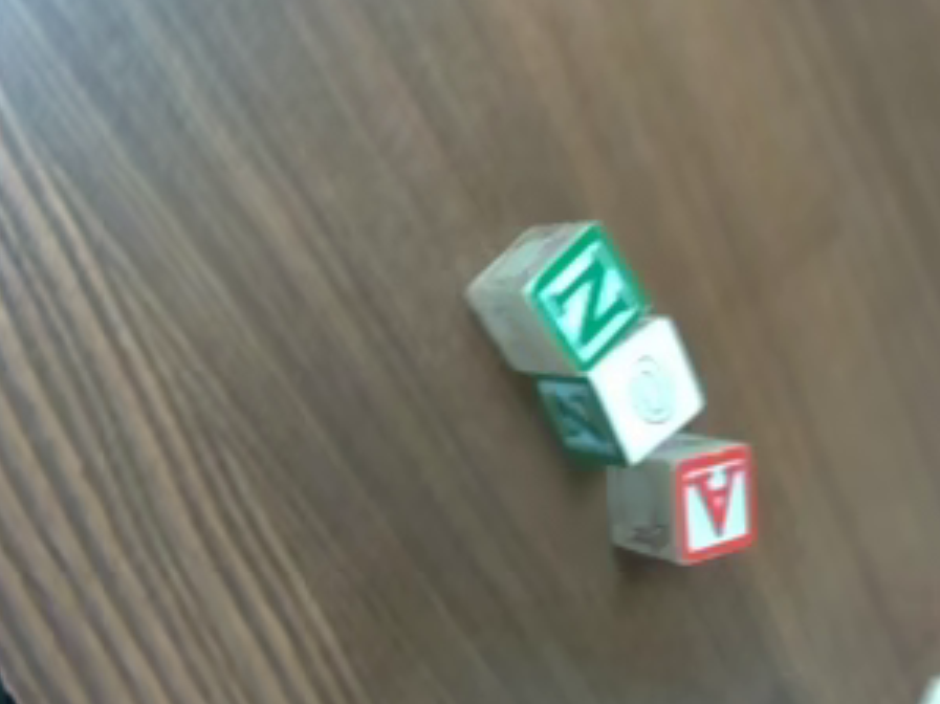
How long is the green-faced cube seen at x=620, y=407, as best you can tell in centimeters?
approximately 4.2 cm
